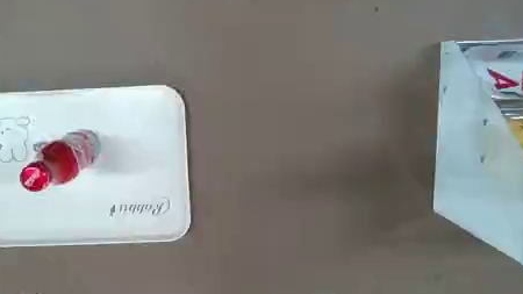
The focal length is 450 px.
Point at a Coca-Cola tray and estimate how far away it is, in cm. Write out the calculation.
Location: (128, 216)
Opposite edges: (72, 90), (80, 244)
Size in pixels = sqrt((80 - 72)^2 + (244 - 90)^2) = 154 px
True size ≈ 22.3 cm
Depth = focal length * true size / size in pixels = 450 * 22.3 / 154 = 65.2 cm
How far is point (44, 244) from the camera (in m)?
0.662
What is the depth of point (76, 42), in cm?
60.6
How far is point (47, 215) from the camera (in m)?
0.652
